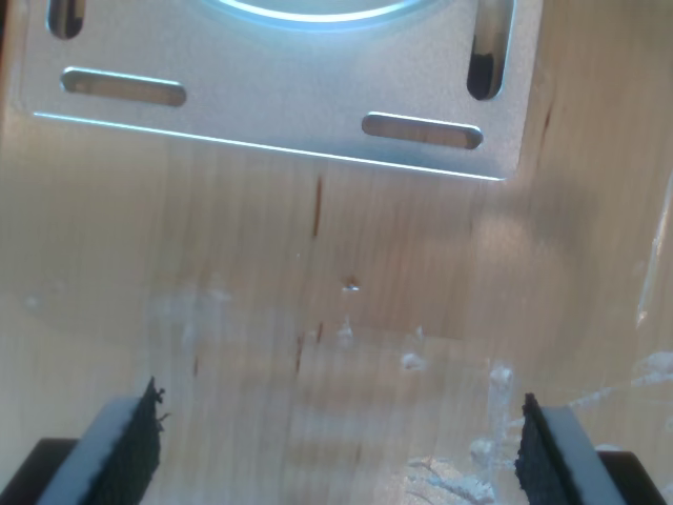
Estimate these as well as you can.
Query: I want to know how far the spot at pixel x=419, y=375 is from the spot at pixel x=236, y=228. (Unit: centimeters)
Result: 6.5 cm
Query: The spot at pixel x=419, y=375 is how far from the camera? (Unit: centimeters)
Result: The depth is 17.8 cm.
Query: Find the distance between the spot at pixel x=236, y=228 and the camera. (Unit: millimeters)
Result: The depth is 174 mm.
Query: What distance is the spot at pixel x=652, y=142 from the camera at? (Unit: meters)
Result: Roughly 0.174 m from the viewpoint.
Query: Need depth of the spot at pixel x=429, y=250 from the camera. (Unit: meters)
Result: Its depth is about 0.176 m.
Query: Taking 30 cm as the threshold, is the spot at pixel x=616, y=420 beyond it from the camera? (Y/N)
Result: N.
